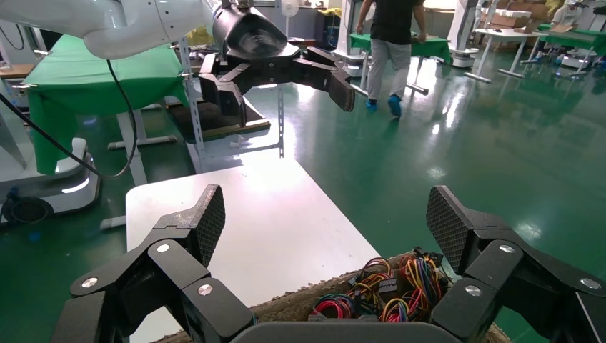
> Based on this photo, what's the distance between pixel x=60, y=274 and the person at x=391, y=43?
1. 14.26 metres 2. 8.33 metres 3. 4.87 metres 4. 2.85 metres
4
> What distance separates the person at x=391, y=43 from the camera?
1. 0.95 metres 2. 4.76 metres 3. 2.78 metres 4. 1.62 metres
3
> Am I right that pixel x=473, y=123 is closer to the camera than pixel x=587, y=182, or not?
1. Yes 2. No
2
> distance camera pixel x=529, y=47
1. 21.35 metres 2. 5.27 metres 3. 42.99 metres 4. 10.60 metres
2
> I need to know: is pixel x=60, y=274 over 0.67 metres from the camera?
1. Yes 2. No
1
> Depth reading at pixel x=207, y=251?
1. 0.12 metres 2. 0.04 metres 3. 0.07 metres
1
